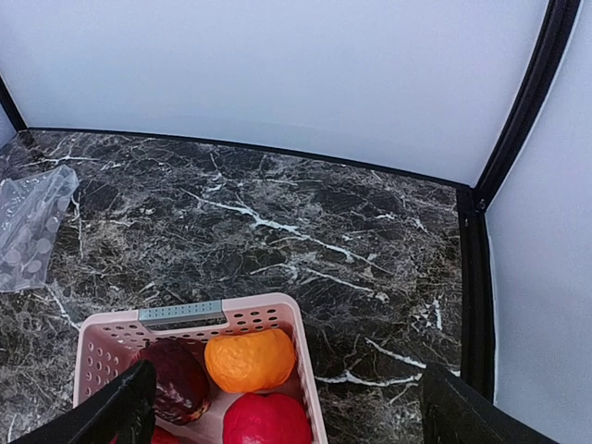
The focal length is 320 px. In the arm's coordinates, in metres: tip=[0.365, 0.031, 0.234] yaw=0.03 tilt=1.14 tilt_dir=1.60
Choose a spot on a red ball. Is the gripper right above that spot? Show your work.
Red ball: at (272, 418)
Spot straight below the gripper: (292, 418)
Gap right in the picture ≈ -0.015 m
Gap up in the picture ≈ -0.001 m
Picture right, in the arm's axes = (cos(yaw), sin(yaw)) = (cos(0.03), sin(0.03)) = (1.000, 0.030)
Picture up, in the arm's axes = (-sin(yaw), cos(yaw)) = (-0.030, 1.000)
Move = gap right · picture right + gap up · picture up = -0.015 · (1.000, 0.030) + (-0.001) · (-0.030, 1.000) = (-0.015, -0.001) m
New position = tip + move = (0.365, 0.031) + (-0.015, -0.001) = (0.350, 0.030) m
Length of the move = √((-0.015)² + (-0.001)²) = 0.015 m
Lined up (within 0.02 m)? 0.015 < 0.02, so yes
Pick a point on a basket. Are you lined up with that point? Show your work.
Basket: at (112, 337)
Spot straight below the gripper: (292, 418)
Gap right in the picture ≈ -0.179 m
Gap up in the picture ≈ 0.065 m
Picture right, in the arm's axes = (cos(yaw), sin(yaw)) = (cos(0.03), sin(0.03)) = (1.000, 0.030)
Picture up, in the arm's axes = (-sin(yaw), cos(yaw)) = (-0.030, 1.000)
Move = gap right · picture right + gap up · picture up = -0.179 · (1.000, 0.030) + 0.065 · (-0.030, 1.000) = (-0.181, 0.060) m
New position = tip + move = (0.365, 0.031) + (-0.181, 0.060) = (0.184, 0.091) m
Length of the move = √((-0.181)² + 0.060²) = 0.191 m
Lined up (within 0.02 m)? 0.191 ≥ 0.02, so no
